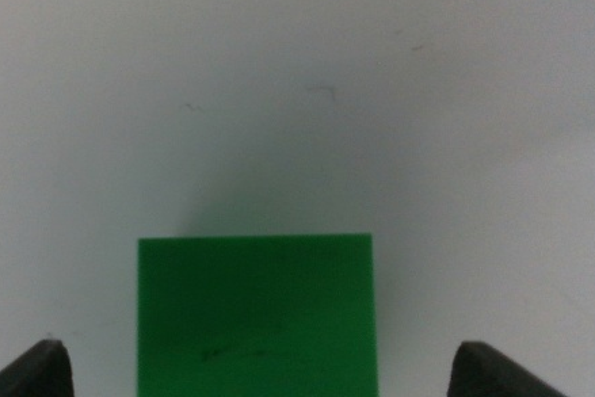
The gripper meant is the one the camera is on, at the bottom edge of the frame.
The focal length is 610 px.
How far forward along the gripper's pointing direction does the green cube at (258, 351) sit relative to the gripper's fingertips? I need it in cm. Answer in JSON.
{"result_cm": 1.3}

